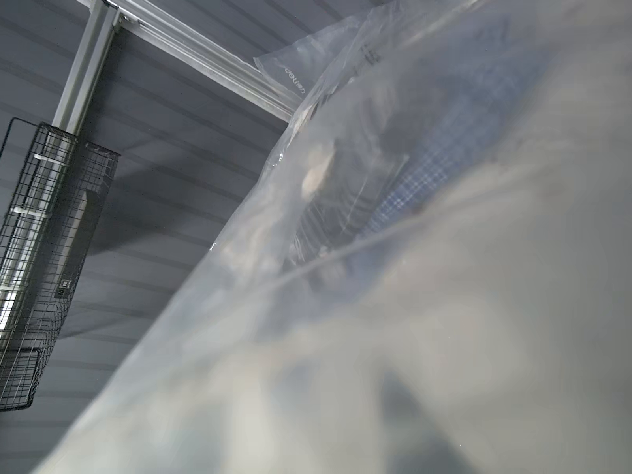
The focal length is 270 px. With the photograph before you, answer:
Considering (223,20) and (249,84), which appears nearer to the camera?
(223,20)

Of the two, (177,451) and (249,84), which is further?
(249,84)

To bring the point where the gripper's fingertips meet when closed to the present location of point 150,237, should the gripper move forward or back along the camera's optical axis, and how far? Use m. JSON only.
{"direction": "forward", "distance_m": 0.406}

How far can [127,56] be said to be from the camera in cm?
45.6

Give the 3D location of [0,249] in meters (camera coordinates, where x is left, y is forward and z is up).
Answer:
(0.486, 0.398, -0.018)

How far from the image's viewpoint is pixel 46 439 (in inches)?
19.40

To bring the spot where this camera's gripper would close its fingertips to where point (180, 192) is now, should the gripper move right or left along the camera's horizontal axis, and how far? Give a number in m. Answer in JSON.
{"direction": "left", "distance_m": 0.264}

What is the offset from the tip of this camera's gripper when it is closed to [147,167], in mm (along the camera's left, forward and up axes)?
(313, 390, 170)

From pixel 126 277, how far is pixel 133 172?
185mm

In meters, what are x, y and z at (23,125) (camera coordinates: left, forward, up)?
(0.454, 0.400, 0.161)

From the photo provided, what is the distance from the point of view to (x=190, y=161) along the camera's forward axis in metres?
0.514

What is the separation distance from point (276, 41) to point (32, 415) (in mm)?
765

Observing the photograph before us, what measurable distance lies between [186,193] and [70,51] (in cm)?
26.5

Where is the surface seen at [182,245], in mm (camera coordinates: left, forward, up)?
(268, 527, -16)

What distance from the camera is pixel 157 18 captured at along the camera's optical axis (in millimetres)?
444

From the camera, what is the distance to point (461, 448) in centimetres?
7.7

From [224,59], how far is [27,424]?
2.374ft

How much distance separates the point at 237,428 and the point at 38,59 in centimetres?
60.2

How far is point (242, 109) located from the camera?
538mm

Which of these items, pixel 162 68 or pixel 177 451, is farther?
pixel 162 68

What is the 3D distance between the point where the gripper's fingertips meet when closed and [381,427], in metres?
0.026

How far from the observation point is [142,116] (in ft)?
1.561

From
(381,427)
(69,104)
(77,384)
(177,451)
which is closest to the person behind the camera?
(177,451)

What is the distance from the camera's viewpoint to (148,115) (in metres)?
0.479

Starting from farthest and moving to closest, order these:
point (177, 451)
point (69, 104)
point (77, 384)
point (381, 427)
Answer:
point (77, 384)
point (69, 104)
point (381, 427)
point (177, 451)

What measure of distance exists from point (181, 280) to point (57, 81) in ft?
1.203

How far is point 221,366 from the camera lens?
0.141 metres
